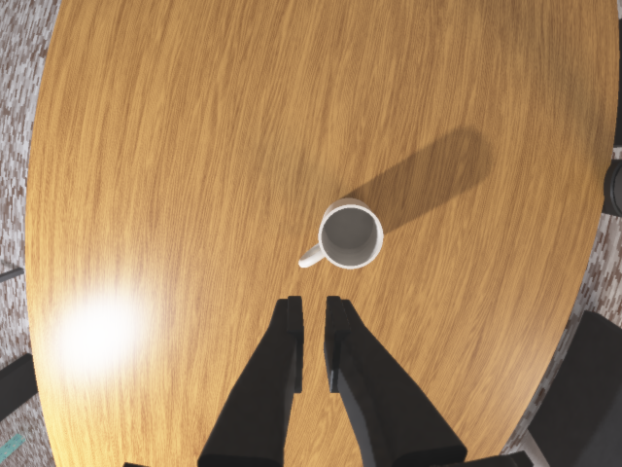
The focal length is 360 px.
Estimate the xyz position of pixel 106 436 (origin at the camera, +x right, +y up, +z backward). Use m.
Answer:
(-0.414, -0.421, -0.572)

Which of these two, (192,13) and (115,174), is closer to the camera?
(192,13)

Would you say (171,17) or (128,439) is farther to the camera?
(128,439)

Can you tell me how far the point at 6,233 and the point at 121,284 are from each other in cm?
176.5

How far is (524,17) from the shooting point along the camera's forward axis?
38.4 cm

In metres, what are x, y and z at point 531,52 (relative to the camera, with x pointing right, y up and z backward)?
(0.312, 0.251, -0.393)

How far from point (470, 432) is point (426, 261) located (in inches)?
12.73

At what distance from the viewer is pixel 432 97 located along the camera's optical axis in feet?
1.38

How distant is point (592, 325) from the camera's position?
1.26 meters

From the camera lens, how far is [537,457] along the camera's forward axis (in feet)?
4.36

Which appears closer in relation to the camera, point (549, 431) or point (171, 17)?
point (171, 17)

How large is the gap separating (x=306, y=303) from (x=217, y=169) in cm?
21.5

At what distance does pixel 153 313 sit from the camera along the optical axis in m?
0.51

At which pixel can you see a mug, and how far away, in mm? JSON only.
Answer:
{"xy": [346, 235], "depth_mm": 456}

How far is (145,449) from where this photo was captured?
1.857 feet

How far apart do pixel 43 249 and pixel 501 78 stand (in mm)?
768

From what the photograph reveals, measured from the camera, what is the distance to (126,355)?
1.722 feet

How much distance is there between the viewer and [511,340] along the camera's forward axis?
1.536 ft
